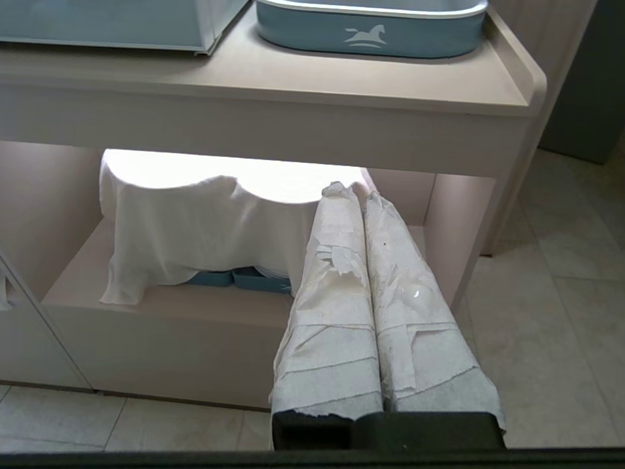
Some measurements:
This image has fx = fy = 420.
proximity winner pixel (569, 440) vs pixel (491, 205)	pixel (491, 205)
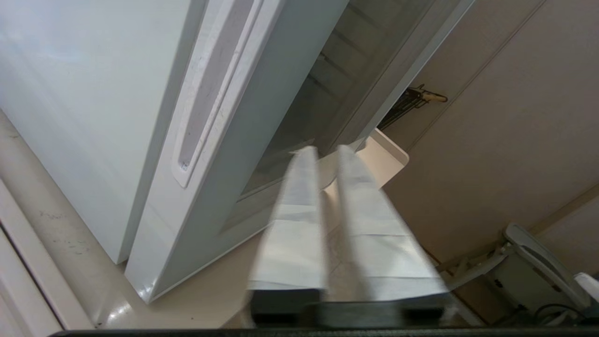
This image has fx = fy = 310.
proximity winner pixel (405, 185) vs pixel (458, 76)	pixel (458, 76)
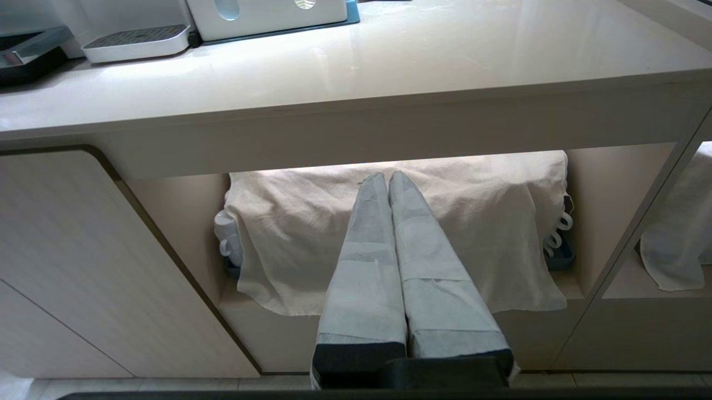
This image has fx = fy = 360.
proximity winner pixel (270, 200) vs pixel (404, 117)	pixel (404, 117)
